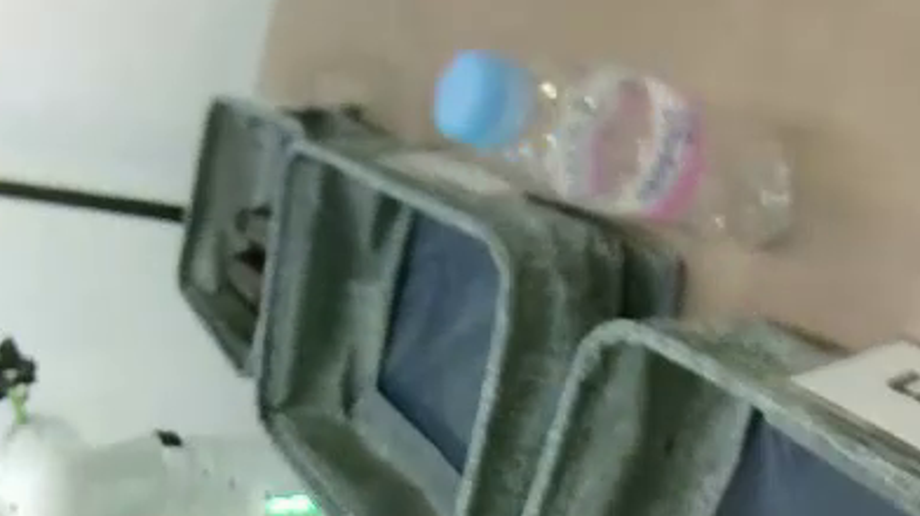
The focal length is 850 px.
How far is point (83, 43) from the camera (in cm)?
134.2
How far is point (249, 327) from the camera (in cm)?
84.2
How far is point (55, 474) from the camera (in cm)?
89.5
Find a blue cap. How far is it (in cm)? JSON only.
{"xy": [484, 90], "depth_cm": 26.8}
